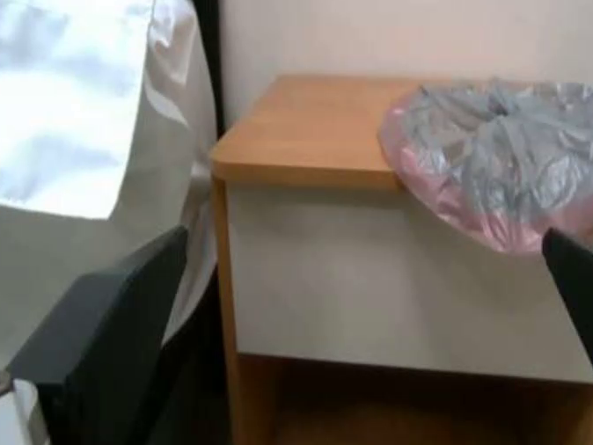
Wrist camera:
Estimate the depth separation of the surface at (334,382) relative to the surface at (2,268). [mm] Number only. 528
The surface at (316,56) further away than the surface at (553,412)? (yes/no) Yes.
How far is the surface at (294,316) from where the picture was taken in mm? Number only. 428
Camera-to-surface at (510,231) range in mm? Number only. 291
Distance of the surface at (334,382) relative to the surface at (316,56) in mm? Number only. 404
